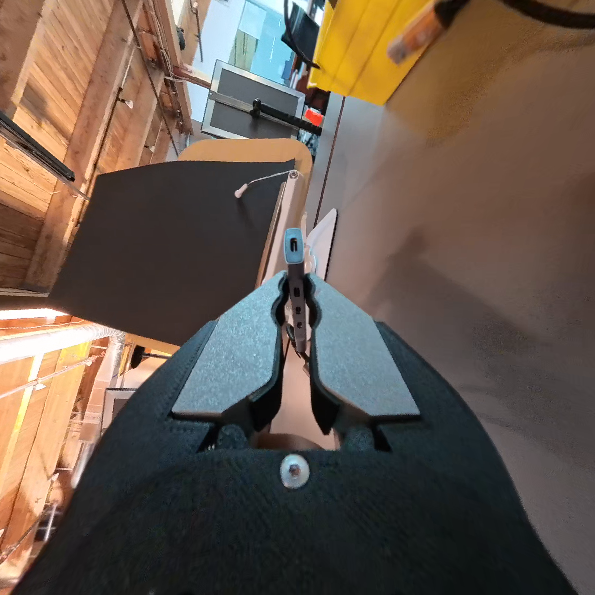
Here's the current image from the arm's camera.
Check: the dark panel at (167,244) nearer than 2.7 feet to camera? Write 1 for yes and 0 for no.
1
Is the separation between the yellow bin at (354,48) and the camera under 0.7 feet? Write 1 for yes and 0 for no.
0
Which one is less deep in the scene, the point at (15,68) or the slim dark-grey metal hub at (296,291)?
the slim dark-grey metal hub at (296,291)
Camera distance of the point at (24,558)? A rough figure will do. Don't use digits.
thirteen feet
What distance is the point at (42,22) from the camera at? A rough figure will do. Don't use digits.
eight feet
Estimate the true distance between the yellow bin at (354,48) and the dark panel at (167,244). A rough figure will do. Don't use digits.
one foot
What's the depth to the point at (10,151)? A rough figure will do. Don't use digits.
nine feet
